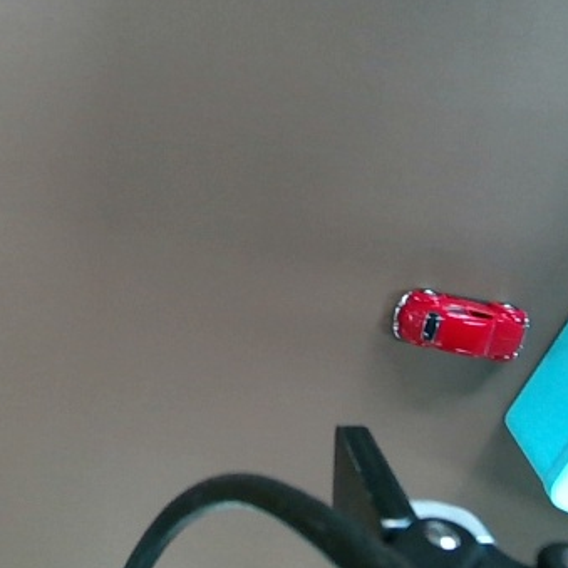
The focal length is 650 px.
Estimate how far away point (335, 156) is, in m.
0.46
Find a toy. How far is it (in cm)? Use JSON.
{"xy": [459, 325], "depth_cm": 45.7}
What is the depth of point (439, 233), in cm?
47.1
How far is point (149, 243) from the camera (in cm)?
47.2
